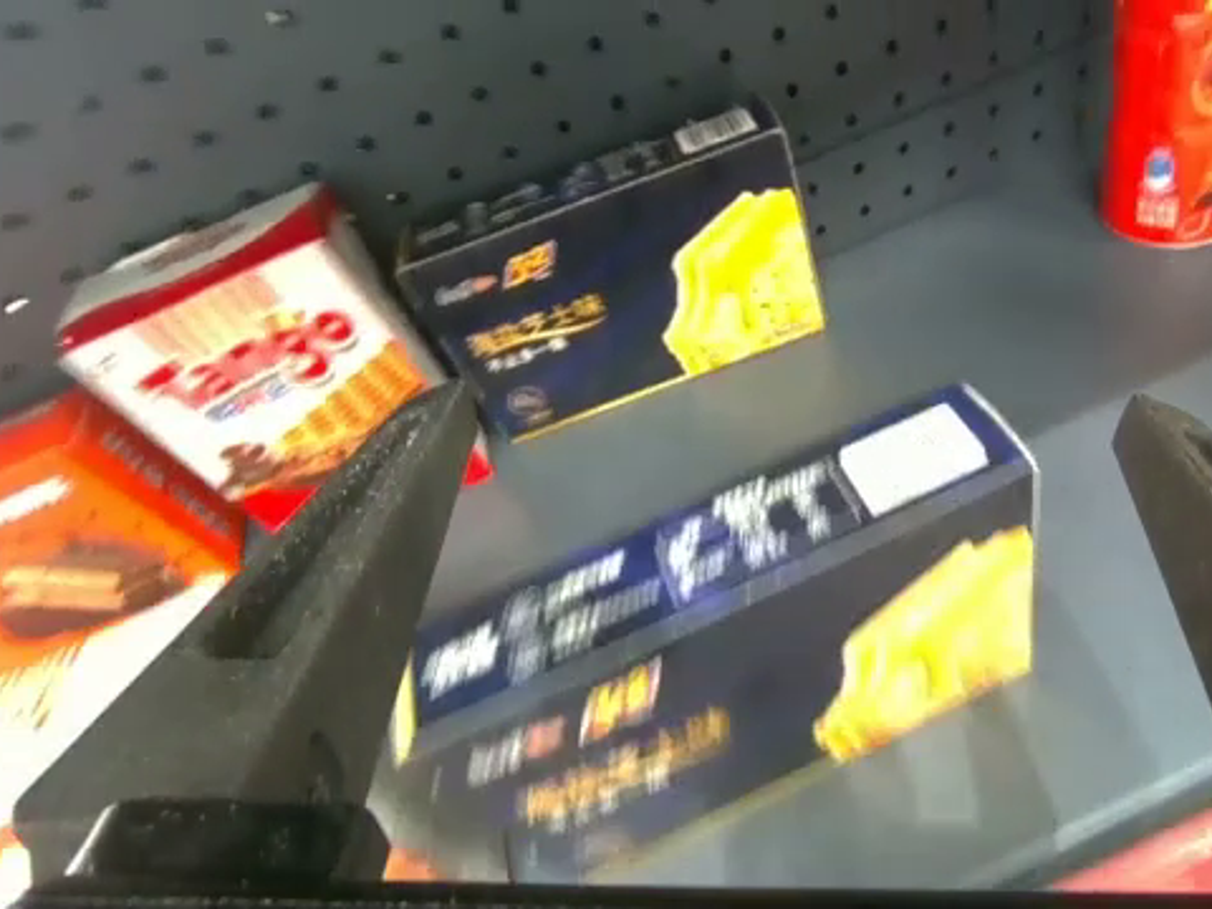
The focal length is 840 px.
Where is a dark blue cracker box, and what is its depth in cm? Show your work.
Position in the image: (748, 642)
Edges: (410, 800), (1033, 513)
Size in pixels = √((1033 − 410)² + (800 − 513)²) = 686 px
True size ≈ 17.0 cm
Depth = focal length × true size / size in pixels = 840 × 17.0 / 686 = 20.8 cm
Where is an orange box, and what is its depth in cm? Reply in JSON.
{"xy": [82, 541], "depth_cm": 34.4}
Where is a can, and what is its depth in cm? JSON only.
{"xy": [1203, 51], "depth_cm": 31.0}
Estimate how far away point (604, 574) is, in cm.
20.3
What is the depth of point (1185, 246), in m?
0.376
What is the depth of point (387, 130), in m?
0.323
